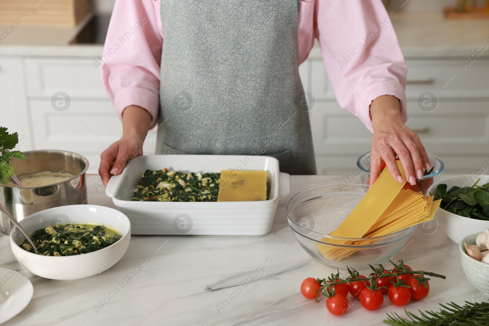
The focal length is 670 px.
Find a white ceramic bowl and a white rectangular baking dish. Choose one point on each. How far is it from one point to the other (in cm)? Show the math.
White ceramic bowl: at (78, 260), depth ≈ 101.1 cm
White rectangular baking dish: at (199, 210), depth ≈ 112.5 cm
Difference in the image plane ≈ 18.7 cm
Depth difference = 112.5 − 101.1 = 11.4 cm
Total distance = √(difference in the image plane² + depth difference²) = √(18.7² + 11.4²) = 21.9 cm
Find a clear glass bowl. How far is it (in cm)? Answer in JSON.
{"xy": [328, 217], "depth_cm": 119.7}
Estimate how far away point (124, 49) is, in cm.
143.3
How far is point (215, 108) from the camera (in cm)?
142.3
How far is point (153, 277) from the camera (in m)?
1.070
